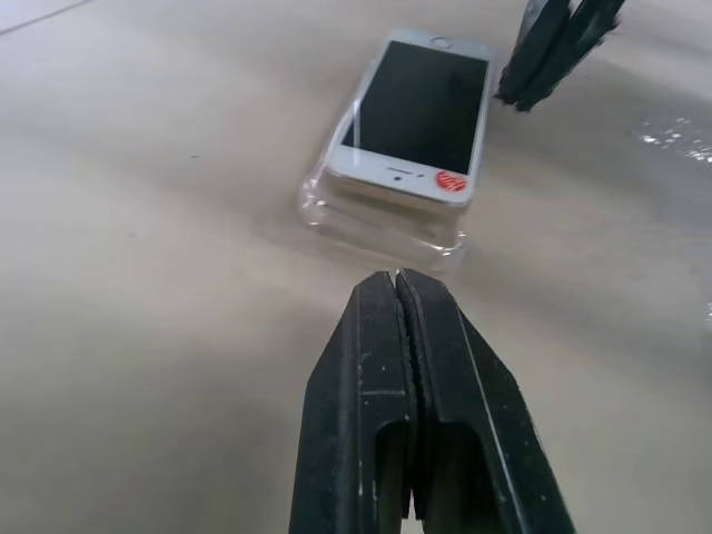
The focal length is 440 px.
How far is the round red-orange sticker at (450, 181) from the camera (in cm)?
14.2
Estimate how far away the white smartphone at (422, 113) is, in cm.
17.0
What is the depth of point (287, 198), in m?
0.15
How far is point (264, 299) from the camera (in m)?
0.13
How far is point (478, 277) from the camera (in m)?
0.14
